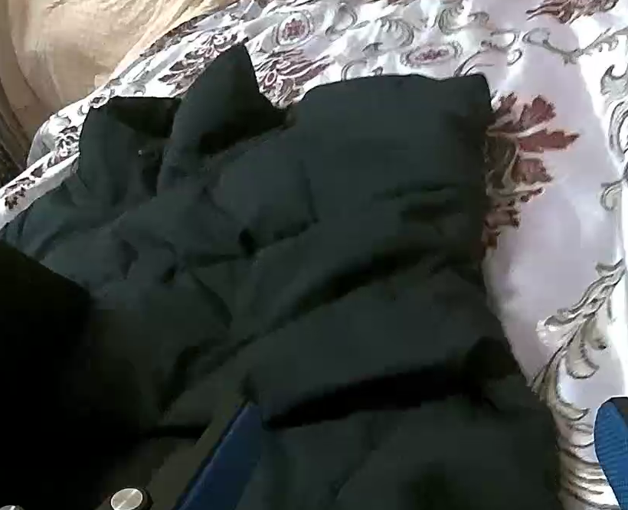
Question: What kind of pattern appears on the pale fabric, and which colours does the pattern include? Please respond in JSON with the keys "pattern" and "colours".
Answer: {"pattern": "floral and leafy scrolls", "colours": ["dark red", "grey"]}

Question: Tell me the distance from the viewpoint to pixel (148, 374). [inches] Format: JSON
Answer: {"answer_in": 8.2}

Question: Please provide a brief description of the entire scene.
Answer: A dark, padded garment lies rumpled on a shiny, pale fabric decorated with ornate motifs. A beige, wrinkled surface is visible in the upper left corner. Blue and dark parts, along with round metallic details, appear along the lower edge of the view.

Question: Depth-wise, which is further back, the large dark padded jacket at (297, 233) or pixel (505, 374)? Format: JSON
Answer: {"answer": "large dark padded jacket at (297, 233)"}

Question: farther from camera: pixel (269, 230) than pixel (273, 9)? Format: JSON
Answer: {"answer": false}

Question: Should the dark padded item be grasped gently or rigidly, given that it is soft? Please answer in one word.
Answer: Gently

